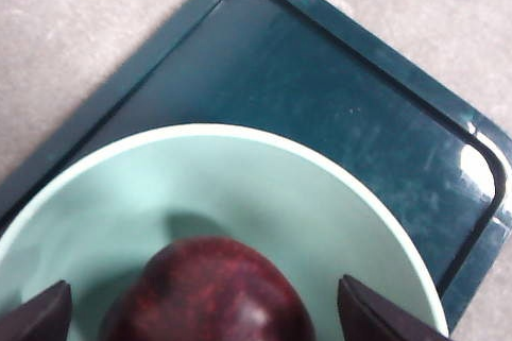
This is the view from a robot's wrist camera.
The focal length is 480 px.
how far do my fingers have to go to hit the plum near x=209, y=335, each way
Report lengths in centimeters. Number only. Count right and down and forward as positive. (+0.0, +0.8, -0.6)
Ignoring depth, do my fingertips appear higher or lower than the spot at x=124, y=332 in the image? higher
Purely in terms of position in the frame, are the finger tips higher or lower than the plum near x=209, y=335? higher
